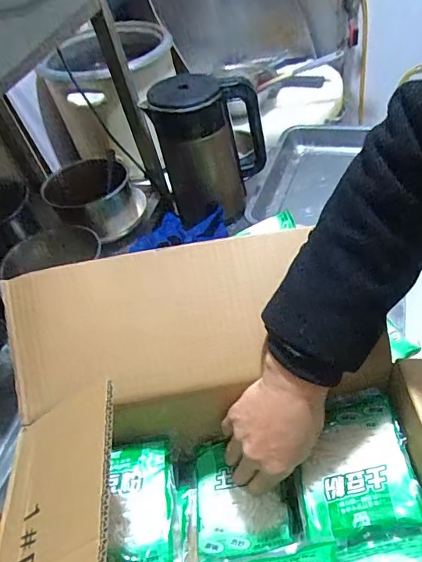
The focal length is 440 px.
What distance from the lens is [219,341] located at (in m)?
0.459

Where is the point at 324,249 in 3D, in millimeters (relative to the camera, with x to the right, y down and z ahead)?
(102, -23, 389)

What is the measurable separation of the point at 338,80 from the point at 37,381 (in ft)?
3.574

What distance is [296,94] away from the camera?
1.214 m

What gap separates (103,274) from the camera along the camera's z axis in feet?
1.593

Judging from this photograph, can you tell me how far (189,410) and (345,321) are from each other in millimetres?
205

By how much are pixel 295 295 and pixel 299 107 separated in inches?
36.23

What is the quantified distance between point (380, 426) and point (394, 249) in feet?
0.624

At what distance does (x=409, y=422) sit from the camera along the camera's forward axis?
41.1cm

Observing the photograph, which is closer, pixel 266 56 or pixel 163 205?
pixel 163 205

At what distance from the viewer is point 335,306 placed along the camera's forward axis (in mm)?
361

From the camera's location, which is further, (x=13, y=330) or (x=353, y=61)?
(x=353, y=61)

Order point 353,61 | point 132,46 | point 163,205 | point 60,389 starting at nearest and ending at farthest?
point 60,389
point 163,205
point 132,46
point 353,61

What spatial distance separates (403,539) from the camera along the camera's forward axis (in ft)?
1.110

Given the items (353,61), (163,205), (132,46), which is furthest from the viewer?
(353,61)

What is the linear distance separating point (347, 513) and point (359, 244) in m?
0.250

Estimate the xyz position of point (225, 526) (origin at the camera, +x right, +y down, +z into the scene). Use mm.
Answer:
(15, 281, 450)

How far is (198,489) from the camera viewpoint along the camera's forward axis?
1.604 ft

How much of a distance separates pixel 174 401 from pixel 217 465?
0.364ft

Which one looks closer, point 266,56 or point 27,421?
point 27,421

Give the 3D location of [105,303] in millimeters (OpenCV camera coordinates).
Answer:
(-102, 33, 484)

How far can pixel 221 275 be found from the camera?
476mm

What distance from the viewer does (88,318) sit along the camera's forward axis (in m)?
0.485
